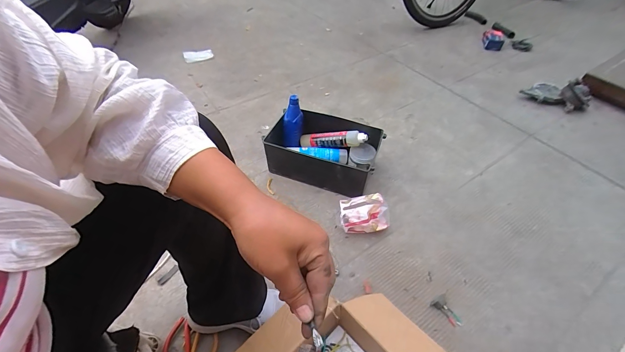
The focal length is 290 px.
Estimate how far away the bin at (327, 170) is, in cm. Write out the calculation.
Endpoints: (265, 136), (373, 170)
Actual size ~ 35.9 cm
Size in pixels = sqrt((373 - 265)**2 + (170 - 136)**2) = 113 px
Depth = focal length * actual size / size in pixels = 290 * 35.9 / 113 = 92.1 cm
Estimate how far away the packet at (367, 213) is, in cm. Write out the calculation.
Endpoints: (340, 213), (388, 213)
Actual size ~ 13.4 cm
Size in pixels = 388 - 340 = 48 px
Depth = focal length * actual size / size in pixels = 290 * 13.4 / 48 = 81.0 cm
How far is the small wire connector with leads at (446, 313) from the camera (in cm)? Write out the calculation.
Endpoints: (433, 301), (461, 325)
Actual size ~ 8.5 cm
Size in pixels = sqrt((461 - 433)**2 + (325 - 301)**2) = 37 px
Depth = focal length * actual size / size in pixels = 290 * 8.5 / 37 = 66.6 cm
